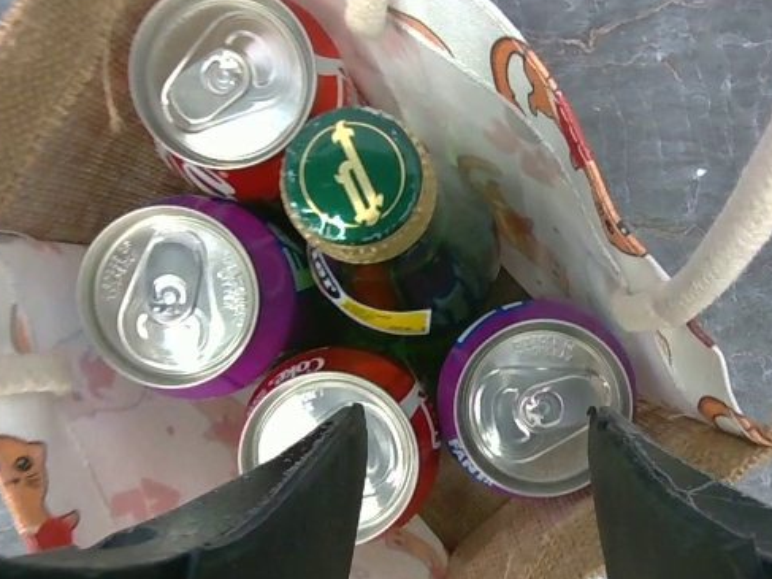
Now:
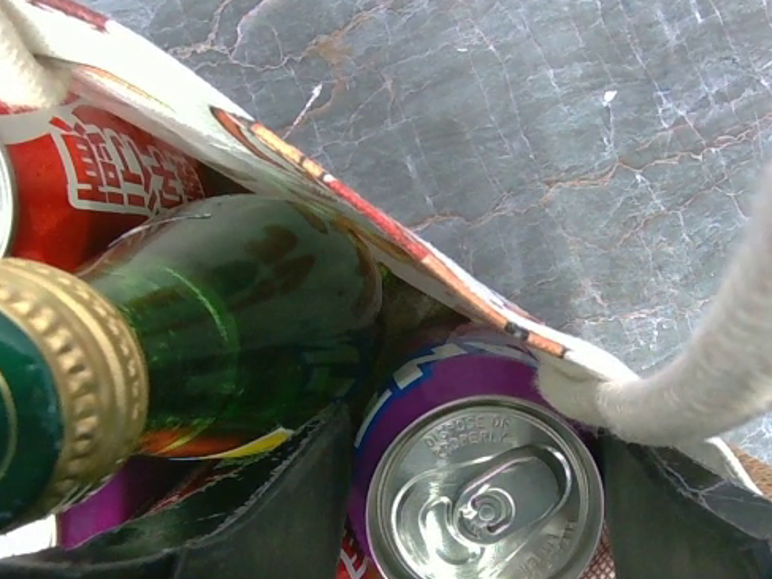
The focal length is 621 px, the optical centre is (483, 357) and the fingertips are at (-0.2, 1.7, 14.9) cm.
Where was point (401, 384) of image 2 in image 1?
[505, 307]
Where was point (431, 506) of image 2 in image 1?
[504, 392]
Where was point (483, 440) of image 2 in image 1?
[555, 355]
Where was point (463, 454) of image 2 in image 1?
[538, 361]
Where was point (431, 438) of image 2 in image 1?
[519, 343]
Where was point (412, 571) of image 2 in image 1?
[476, 437]
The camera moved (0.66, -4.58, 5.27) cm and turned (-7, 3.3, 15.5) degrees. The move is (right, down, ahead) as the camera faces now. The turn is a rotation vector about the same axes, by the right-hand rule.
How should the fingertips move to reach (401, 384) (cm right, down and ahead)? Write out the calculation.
Match in image 1: (505, 307)
Lens distortion: small
With the camera's turn undone = (505, 307) rotated by (7, -3.3, -15.5) degrees = (445, 231)
Parallax in y = 231 - 384 = -153 px
Pixels from centre = 231 - 357 = -126 px
Depth = (focal length × move down - pixels from centre × move ahead) / parallax = (621 × (-4.58) - (-126) × 5.27) / (-153) = (-2844.18 - (-664.02)) / (-153) = -2180.16 / (-153) = 14.2 cm
Right of the camera = (x - centre x) × depth / focal length = (401 - 483) × 14.2 / 621 = -1.9 cm
Down from the camera = (y - centre y) × depth / focal length = (384 - 357) × 14.2 / 621 = 0.6 cm
From the fingertips = (right, down, depth) - fingertips = (-1.9, 0.6, 14.2) - (-0.2, 1.7, 14.9) = (-1.7, -1.1, -0.7) cm
Would the fingertips close on that exact spot? maybe
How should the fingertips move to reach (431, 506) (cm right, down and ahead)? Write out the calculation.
Match in image 1: (504, 392)
Lens distortion: small
With the camera's turn undone = (504, 392) rotated by (7, -3.3, -15.5) degrees = (467, 315)
Parallax in y = 315 - 506 = -191 px
Pixels from centre = 315 - 357 = -42 px
Depth = (focal length × move down - pixels from centre × move ahead) / parallax = (621 × (-4.58) - (-42) × 5.27) / (-191) = (-2844.18 - (-221.34)) / (-191) = -2622.84 / (-191) = 13.7 cm
Right of the camera = (x - centre x) × depth / focal length = (431 - 483) × 13.7 / 621 = -1.1 cm
Down from the camera = (y - centre y) × depth / focal length = (506 - 357) × 13.7 / 621 = 3.3 cm
From the fingertips = (right, down, depth) - fingertips = (-1.1, 3.3, 13.7) - (-0.2, 1.7, 14.9) = (-0.9, 1.6, -1.2) cm
Would the fingertips close on that exact spot? yes
